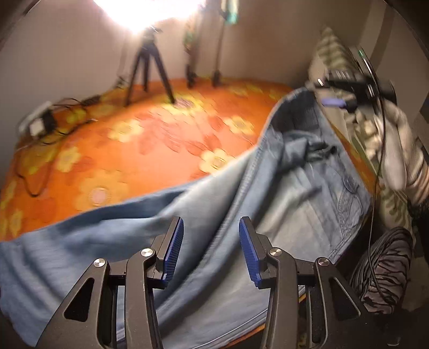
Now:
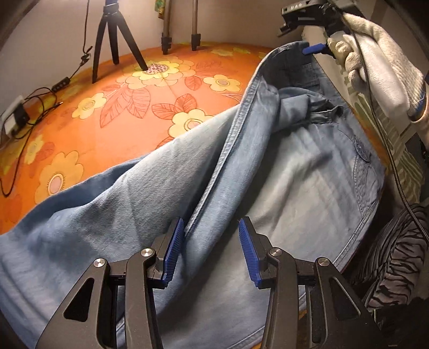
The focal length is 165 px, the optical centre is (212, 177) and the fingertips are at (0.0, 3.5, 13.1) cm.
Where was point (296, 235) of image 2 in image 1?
[289, 246]
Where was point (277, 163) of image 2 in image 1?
[278, 194]
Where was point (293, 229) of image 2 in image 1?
[286, 243]
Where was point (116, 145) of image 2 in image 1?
[157, 172]
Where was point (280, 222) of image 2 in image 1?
[277, 237]
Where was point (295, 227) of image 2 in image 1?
[288, 241]
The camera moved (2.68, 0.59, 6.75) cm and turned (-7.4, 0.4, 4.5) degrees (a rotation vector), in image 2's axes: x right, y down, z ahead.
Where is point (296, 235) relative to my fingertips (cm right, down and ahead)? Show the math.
Match in image 1: (289, 246)
Lens distortion: too large to triangulate
Estimated depth ≈ 13.7 cm
Right of the camera ≈ 8.1 cm
Down from the camera ≈ 5.5 cm
Offset = (right, down, depth) - fingertips = (8.1, 5.5, 13.7) - (0.0, 3.5, 13.1) = (8.1, 2.0, 0.6) cm
Would the fingertips close on that exact spot? no
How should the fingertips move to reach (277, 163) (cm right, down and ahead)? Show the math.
Match in image 1: (278, 194)
Lens distortion: small
Without the rotation = (278, 194) rotated by (7.4, -0.4, -4.5) degrees = (277, 167)
Shift in y = 167 - 163 = 4 px, too small to triangulate
Estimated depth ≈ 16.4 cm
Right of the camera ≈ 6.9 cm
Down from the camera ≈ -1.5 cm
Offset = (right, down, depth) - fingertips = (6.9, -1.5, 16.4) - (0.0, 3.5, 13.1) = (6.9, -5.0, 3.3) cm
Would the fingertips close on that exact spot? no
